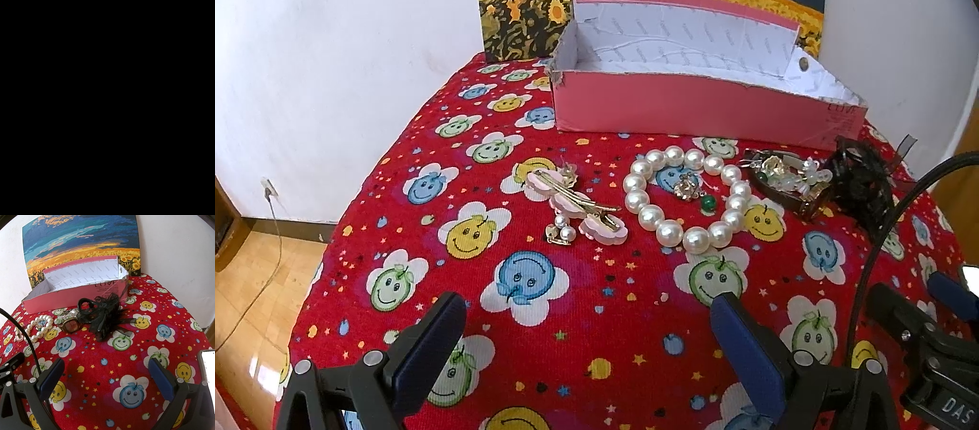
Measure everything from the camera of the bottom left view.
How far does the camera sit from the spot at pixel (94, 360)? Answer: 12.1 centimeters
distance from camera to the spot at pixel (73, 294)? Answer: 19.9 centimeters
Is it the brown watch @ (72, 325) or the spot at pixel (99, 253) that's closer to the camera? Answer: the brown watch @ (72, 325)
